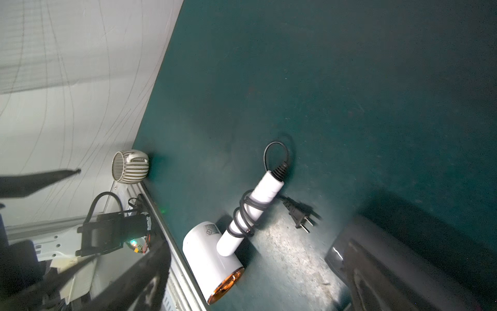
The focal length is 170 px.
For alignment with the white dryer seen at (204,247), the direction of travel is left.
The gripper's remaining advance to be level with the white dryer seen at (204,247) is 6.0 inches.
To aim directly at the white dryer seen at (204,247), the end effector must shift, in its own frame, down.
